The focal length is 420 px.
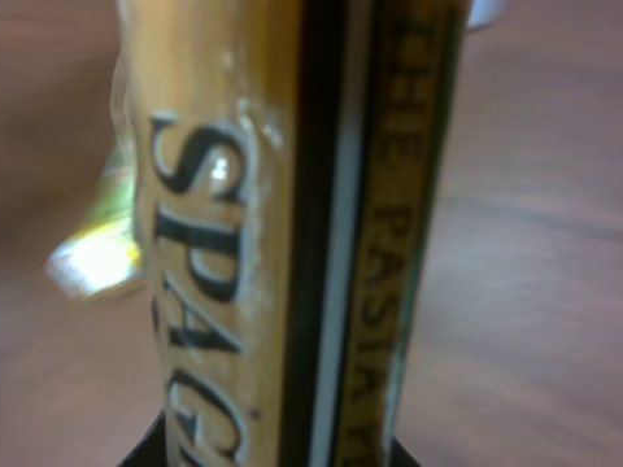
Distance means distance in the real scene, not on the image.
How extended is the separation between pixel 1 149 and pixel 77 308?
18.2 centimetres

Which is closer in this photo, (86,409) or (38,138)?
(86,409)

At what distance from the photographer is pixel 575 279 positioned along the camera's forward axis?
0.28m

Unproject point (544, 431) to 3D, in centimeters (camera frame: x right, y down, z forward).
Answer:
(13.7, 11.8, 26.4)

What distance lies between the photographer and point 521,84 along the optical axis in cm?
30.9

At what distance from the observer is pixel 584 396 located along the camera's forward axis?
0.27 m

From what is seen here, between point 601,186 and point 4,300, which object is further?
point 4,300

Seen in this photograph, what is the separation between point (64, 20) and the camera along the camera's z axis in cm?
39.3

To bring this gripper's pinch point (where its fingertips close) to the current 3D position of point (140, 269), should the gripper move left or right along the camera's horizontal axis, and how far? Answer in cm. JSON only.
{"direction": "left", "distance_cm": 12.3}

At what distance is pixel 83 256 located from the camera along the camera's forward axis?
293mm

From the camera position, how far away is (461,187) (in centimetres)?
30.0

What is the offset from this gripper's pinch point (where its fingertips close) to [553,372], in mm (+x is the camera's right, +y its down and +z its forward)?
(156, 50, 175)

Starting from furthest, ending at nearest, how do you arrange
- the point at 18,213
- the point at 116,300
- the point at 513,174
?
the point at 18,213 > the point at 116,300 > the point at 513,174

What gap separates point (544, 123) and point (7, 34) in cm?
50.1

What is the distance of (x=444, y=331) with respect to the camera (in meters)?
0.28

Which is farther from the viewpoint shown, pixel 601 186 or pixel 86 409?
pixel 86 409

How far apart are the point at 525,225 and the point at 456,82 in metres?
0.11

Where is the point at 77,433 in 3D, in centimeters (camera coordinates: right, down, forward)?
(-18.1, 15.5, 30.6)

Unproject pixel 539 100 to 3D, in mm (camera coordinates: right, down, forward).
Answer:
(155, -91, 304)

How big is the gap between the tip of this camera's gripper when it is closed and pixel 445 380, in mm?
214

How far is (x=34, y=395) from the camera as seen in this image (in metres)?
0.32

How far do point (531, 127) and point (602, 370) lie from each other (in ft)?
0.52

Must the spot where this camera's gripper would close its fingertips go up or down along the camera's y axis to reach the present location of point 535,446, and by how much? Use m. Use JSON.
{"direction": "down", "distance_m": 0.092}

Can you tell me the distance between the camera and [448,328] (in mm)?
283

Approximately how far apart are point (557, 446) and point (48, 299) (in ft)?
1.24

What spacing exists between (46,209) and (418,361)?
33.0cm

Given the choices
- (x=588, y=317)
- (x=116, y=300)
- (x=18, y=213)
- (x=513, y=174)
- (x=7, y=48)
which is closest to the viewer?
(x=588, y=317)
